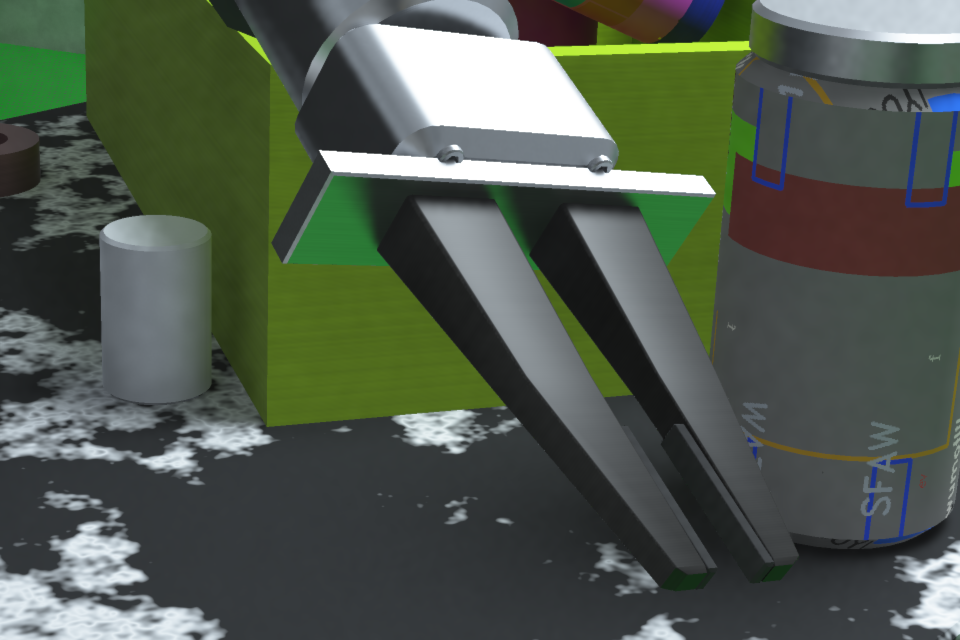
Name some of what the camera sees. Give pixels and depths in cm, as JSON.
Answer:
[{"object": "jar", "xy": [846, 265], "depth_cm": 55.7}]

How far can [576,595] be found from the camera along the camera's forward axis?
21.95 inches

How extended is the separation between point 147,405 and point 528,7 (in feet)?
1.166

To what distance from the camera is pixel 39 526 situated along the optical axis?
0.582 m

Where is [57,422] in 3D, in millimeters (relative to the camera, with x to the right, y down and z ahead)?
(-136, 33, 653)

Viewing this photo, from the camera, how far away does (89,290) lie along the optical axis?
77.1cm

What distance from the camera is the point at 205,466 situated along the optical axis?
0.626m

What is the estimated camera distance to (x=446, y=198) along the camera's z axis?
34.5 centimetres

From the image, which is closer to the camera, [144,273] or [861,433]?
[861,433]

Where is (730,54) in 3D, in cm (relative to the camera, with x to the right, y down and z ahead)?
(8.2, -8.7, 66.4)

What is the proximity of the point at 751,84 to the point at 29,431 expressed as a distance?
0.255 m

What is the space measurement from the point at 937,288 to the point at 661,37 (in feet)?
1.307

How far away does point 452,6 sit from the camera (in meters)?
0.372

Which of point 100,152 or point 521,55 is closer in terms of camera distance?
point 521,55

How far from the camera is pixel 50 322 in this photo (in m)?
0.737

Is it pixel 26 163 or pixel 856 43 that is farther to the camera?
pixel 26 163

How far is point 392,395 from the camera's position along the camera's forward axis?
0.668 m

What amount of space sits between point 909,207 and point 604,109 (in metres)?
0.136
